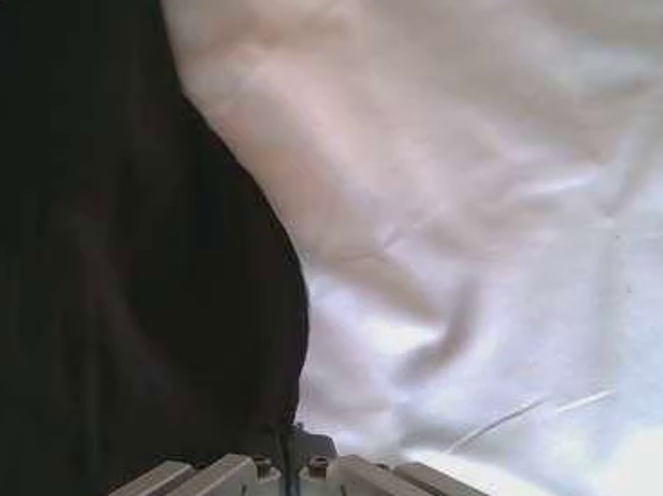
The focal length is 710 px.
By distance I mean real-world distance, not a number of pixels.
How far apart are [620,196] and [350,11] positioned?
15.8 cm

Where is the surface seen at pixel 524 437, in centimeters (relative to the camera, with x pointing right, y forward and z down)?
(7.3, 27.9, 7.3)

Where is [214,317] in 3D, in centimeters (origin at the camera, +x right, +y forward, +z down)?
(-5.4, 32.4, 3.2)

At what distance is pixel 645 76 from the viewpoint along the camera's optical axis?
0.31 m

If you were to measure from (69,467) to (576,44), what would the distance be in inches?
11.66

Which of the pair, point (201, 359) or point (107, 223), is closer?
point (201, 359)

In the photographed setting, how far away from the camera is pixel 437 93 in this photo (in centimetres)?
33.0

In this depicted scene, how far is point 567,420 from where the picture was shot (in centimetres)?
27.6

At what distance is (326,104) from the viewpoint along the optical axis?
13.78 inches

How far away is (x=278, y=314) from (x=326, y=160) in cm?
7.7

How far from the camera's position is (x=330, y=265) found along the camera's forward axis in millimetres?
323

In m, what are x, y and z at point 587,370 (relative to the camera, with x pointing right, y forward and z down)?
(0.096, 0.278, 0.047)

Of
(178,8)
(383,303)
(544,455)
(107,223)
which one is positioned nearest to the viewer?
(544,455)

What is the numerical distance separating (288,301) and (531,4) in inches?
6.74

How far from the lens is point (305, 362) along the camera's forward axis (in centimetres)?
31.3

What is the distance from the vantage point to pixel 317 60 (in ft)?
1.18

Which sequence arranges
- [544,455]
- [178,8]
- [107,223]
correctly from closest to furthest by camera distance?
1. [544,455]
2. [107,223]
3. [178,8]

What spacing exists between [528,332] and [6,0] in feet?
1.32

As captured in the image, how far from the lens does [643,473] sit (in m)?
0.27

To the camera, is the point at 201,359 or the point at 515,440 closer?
the point at 515,440

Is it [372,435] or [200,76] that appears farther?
[200,76]

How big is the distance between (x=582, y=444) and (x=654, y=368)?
3.8 cm

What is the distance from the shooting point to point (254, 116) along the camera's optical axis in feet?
1.20
